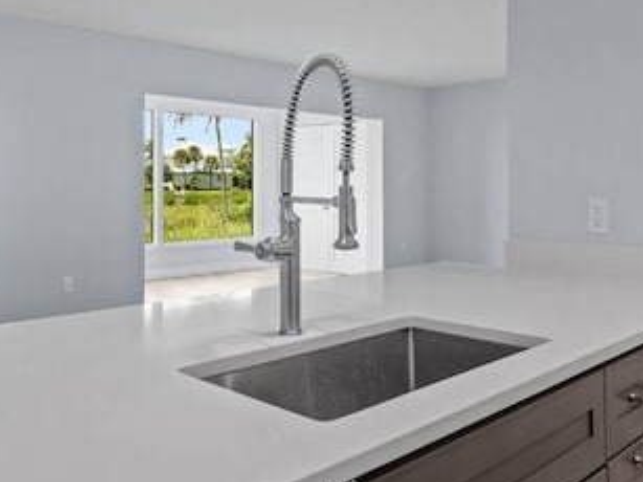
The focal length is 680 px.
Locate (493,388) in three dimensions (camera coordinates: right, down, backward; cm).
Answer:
(25, 21, -102)

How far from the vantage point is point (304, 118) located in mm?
8108

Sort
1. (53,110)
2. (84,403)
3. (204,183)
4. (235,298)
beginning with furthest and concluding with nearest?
(204,183) → (53,110) → (235,298) → (84,403)

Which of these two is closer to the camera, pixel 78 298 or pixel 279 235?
pixel 279 235

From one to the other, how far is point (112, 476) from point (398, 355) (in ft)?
3.21

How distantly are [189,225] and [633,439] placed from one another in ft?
24.1

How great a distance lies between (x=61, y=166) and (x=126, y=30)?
122 centimetres

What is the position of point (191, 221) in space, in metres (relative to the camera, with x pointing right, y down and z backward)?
(-1.65, -0.26, -8.45)

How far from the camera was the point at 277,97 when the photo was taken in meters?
6.82

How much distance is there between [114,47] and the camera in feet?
17.8

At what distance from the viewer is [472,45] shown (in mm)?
5988

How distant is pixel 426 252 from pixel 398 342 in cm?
744

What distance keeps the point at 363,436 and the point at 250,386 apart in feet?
1.53

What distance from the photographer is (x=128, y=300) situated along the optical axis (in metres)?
5.73

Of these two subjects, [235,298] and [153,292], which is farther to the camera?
[153,292]

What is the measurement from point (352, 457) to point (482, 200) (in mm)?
7886

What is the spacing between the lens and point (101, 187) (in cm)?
541

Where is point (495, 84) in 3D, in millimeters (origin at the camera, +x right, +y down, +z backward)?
(2058, -1879, -8083)

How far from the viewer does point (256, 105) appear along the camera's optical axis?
6680mm

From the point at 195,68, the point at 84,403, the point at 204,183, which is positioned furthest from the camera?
the point at 204,183

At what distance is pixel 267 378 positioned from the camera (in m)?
1.29

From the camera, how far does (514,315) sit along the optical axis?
1.61 metres

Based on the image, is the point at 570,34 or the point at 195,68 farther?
the point at 195,68
